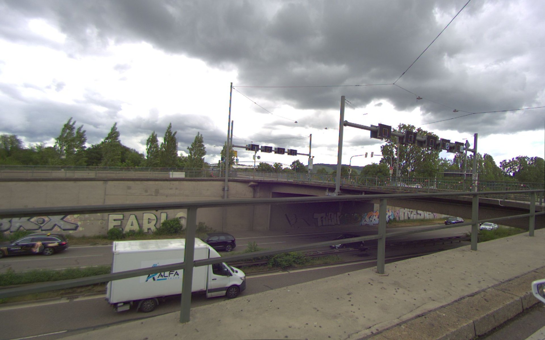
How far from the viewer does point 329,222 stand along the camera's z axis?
44402 millimetres

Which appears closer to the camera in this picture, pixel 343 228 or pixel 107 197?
pixel 107 197

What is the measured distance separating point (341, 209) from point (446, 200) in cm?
2744

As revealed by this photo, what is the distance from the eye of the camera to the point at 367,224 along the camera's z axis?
47.3m

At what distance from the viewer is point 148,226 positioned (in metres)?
30.9

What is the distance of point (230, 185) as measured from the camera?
1409 inches

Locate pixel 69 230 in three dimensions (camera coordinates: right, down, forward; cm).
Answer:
(-2034, 560, 2768)

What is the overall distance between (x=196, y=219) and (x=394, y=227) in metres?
31.1

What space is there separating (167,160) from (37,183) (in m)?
21.8

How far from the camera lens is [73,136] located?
121 feet

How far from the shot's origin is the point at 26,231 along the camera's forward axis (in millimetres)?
25467

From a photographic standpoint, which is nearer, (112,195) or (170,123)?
(112,195)

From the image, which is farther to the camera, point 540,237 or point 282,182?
point 282,182

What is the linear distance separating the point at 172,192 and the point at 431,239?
30811mm

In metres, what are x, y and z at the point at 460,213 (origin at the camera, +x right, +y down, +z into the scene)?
(11.83, 2.56, 17.80)

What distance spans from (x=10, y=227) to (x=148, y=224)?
37.3ft

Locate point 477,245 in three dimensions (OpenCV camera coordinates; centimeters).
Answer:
(2461, 854, 3396)

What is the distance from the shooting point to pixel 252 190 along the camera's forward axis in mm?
37364

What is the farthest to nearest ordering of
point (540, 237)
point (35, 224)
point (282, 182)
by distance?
point (282, 182) > point (35, 224) > point (540, 237)

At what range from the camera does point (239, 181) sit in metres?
36.4

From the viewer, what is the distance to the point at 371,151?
186 feet

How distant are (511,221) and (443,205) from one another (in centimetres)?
368

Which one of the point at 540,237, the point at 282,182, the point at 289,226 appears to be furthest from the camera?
the point at 289,226
